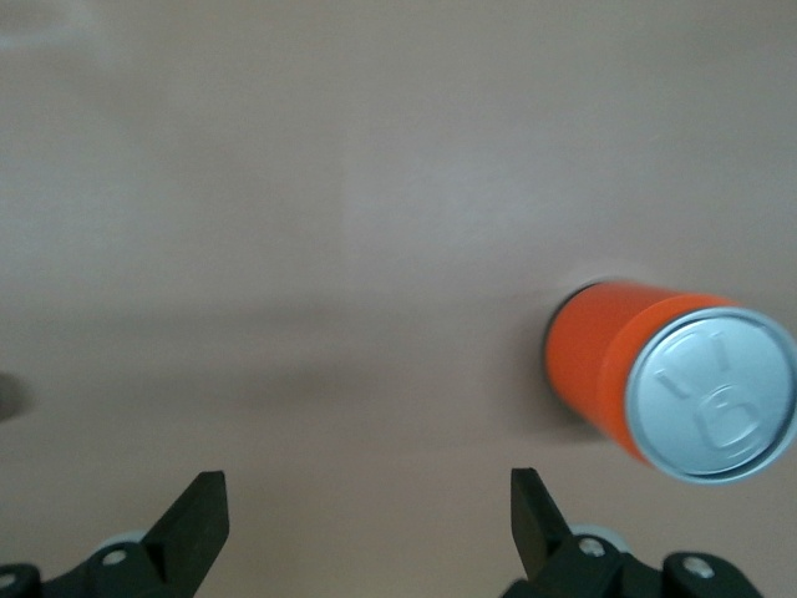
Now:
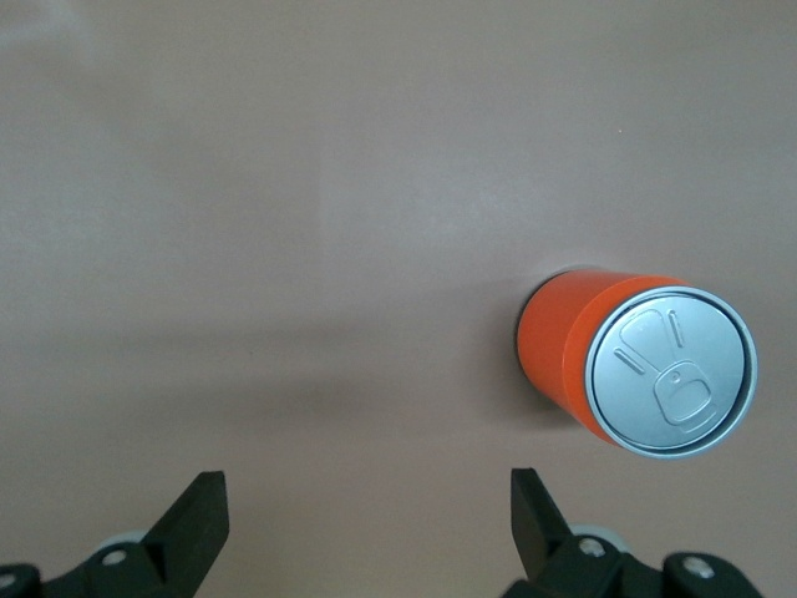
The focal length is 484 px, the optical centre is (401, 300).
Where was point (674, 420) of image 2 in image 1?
[717, 445]
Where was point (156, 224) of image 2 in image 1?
[174, 231]
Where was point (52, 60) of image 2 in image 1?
[67, 59]
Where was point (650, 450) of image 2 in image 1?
[691, 475]
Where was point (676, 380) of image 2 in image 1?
[721, 404]
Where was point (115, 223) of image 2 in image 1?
[131, 230]
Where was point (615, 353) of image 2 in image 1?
[659, 375]
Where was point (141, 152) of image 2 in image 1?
[159, 156]
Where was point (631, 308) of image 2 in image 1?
[677, 329]
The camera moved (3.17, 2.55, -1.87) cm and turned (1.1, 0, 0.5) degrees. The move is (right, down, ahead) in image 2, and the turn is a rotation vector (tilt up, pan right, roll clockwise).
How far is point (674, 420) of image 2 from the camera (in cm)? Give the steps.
In image 1: (717, 445)
Lens distortion: small
With the camera's turn undone = (717, 445) rotated by (-1.1, 0, -0.5) degrees = (720, 452)
Parallax in x = 720 − 674 = 46 px
Pixels from centre = 720 − 401 = 319 px
Depth = (focal length × move right − pixels from centre × move ahead) ÷ parallax = (484 × 3.17 − 319 × (-1.87)) ÷ 46 = (1534.28 − (-596.53)) ÷ 46 = 2130.81 ÷ 46 = 46.3 cm
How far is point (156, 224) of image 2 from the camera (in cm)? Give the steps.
In image 1: (174, 231)
Lens distortion: small
With the camera's turn undone = (174, 231) rotated by (-1.1, 0, -0.5) degrees = (174, 242)
Parallax in x = 174 − 156 = 18 px
Pixels from centre = 174 − 401 = -227 px
Depth = (focal length × move right − pixels from centre × move ahead) ÷ parallax = (484 × 3.17 − (-227) × (-1.87)) ÷ 18 = (1534.28 − 424.49) ÷ 18 = 1109.79 ÷ 18 = 61.7 cm
